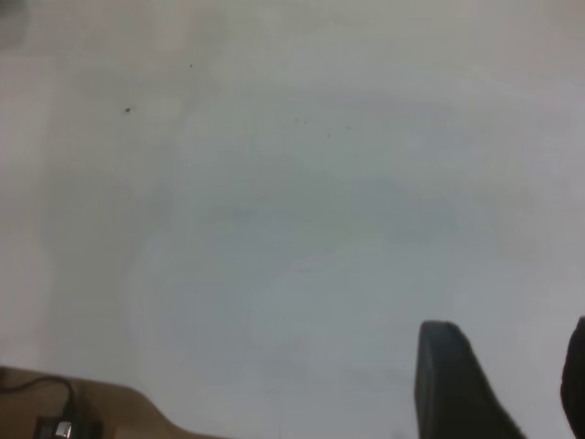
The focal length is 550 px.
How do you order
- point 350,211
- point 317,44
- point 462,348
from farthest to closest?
point 317,44 > point 350,211 > point 462,348

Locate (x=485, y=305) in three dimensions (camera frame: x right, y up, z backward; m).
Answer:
(0.154, -0.064, -0.436)

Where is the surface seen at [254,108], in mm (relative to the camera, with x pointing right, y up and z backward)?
(-31, 109, -522)

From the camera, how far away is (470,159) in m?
0.485

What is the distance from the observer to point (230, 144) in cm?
50.8

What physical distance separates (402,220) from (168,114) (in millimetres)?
239

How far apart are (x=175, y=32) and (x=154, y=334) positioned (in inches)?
11.99

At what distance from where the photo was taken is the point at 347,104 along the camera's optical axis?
515 mm

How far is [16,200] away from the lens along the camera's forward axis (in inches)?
19.78

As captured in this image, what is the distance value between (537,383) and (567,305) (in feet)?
0.216

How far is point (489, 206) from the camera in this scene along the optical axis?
46.7cm

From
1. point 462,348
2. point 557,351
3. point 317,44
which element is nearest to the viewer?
point 462,348

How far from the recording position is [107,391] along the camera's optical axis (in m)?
0.432

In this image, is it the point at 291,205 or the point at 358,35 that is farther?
the point at 358,35

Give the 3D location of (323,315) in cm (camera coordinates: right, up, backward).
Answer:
(2.8, -7.3, -44.2)

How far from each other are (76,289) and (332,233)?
0.218m

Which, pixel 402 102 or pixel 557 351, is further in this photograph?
pixel 402 102

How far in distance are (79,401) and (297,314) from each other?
18.1cm

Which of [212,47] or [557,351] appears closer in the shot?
[557,351]

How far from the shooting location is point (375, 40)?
541 mm

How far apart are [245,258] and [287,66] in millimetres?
198

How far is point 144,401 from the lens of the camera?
427 millimetres

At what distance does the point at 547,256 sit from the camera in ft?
1.467
